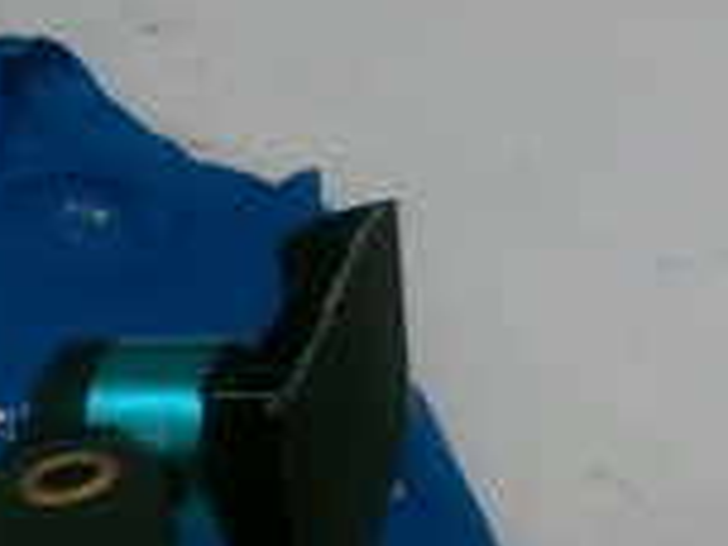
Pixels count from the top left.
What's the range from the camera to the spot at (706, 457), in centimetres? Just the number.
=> 23.1
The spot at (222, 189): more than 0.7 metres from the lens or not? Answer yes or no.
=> No
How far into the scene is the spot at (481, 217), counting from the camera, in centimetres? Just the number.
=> 29.9
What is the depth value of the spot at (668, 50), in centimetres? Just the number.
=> 34.8
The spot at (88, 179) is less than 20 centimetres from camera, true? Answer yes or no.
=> No
